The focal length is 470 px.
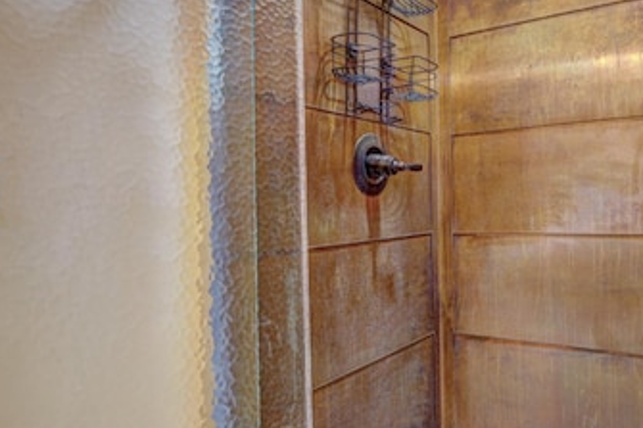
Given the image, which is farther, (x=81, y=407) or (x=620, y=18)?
(x=620, y=18)

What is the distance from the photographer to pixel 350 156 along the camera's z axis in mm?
1343

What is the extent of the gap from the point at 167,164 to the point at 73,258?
0.21 m

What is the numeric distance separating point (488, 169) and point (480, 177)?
39 millimetres

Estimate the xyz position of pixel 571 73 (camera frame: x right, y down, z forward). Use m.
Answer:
(0.81, -0.45, 1.37)

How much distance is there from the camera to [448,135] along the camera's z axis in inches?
65.5

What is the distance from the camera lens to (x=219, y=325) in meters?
0.98

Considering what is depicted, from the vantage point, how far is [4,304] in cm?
78

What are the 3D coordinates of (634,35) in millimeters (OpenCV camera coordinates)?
(952, -545, 1249)

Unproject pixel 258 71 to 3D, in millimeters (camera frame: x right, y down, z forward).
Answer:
(-116, -302, 1053)

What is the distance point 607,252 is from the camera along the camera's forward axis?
4.29 ft

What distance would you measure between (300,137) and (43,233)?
0.52 m

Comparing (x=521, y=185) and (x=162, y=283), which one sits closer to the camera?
(x=162, y=283)

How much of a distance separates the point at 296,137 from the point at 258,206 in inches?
7.5

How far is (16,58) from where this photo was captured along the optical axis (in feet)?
2.58

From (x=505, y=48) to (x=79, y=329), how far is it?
1425mm

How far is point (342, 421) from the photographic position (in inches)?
51.5

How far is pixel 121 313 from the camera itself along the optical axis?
883 mm

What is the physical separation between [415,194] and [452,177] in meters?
0.18

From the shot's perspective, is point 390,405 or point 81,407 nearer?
point 81,407

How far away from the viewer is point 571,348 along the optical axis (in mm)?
1381
